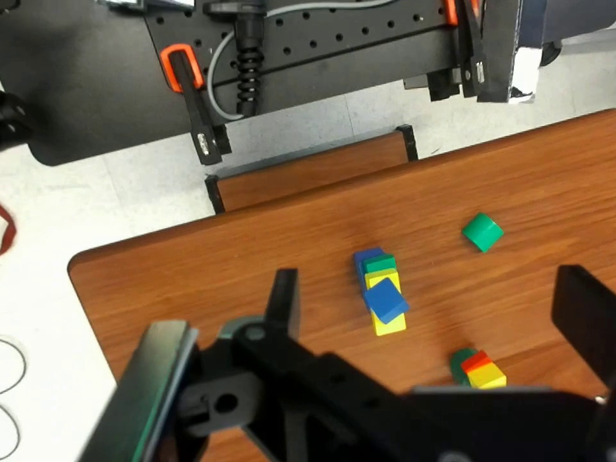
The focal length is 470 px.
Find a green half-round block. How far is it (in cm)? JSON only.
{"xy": [483, 232], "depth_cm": 50.5}
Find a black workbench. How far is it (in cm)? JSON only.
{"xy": [323, 74], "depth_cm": 46.0}
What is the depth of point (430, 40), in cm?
46.7
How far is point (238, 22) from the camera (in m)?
0.41
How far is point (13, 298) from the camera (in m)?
1.20
